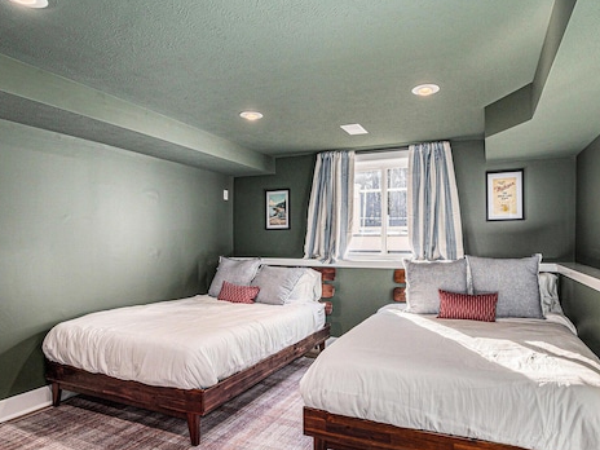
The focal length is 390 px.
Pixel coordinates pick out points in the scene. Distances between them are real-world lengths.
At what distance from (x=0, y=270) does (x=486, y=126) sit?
389 centimetres

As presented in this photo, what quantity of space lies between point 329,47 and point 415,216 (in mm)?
2586

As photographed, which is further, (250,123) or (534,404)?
(250,123)

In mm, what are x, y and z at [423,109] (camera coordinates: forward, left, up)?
(3150, -1039, 967)

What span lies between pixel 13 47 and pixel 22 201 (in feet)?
4.32

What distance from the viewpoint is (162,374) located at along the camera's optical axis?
2634mm

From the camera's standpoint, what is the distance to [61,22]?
6.54 feet

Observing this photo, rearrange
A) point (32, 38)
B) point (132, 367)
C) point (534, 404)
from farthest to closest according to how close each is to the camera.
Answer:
point (132, 367)
point (32, 38)
point (534, 404)

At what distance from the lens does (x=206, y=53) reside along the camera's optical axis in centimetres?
228

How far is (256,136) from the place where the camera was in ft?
13.6

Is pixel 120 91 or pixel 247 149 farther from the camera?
pixel 247 149

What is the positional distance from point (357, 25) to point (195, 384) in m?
2.32

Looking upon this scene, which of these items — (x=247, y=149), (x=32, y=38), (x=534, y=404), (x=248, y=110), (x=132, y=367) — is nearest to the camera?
(x=534, y=404)

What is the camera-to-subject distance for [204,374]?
102 inches

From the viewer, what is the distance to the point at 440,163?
418 centimetres

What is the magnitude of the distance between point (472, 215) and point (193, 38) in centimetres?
329

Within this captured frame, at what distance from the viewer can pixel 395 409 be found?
1959 millimetres

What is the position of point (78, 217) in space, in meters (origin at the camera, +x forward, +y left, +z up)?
(3.56, 1.91, 0.07)

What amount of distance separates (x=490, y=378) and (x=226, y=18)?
7.08ft

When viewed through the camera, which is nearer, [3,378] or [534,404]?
[534,404]

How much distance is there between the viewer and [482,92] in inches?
108

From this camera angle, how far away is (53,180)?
338 centimetres

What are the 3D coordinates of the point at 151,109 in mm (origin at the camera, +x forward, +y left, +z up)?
(3343, 1217, 968)
